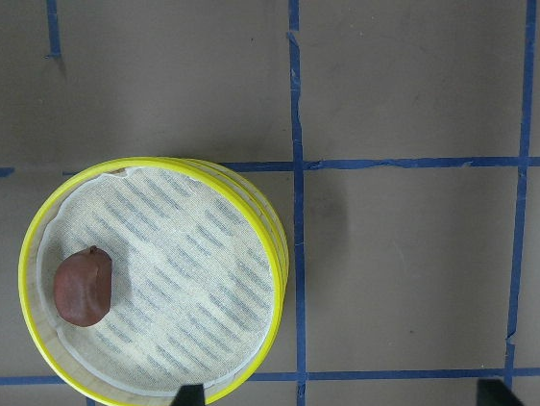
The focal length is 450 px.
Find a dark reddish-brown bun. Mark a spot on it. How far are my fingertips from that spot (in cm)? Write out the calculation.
Where the fingertips would meet: pixel (337, 392), depth ≈ 16.0 cm
Dark reddish-brown bun: pixel (82, 286), depth ≈ 37.2 cm
Ahead = object depth - fingertip depth = 37.2 - 16.0 = 21.2 cm
Right of the fingertips ≈ -19.7 cm
Down from the fingertips ≈ -1.2 cm
Straight-line distance = √(ahead² + right² + down²) = √(21.2² + (-19.7)² + (-1.2)²) = 29.0 cm
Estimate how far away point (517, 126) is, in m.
0.458
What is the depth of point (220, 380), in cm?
40.1
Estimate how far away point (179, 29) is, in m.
0.444
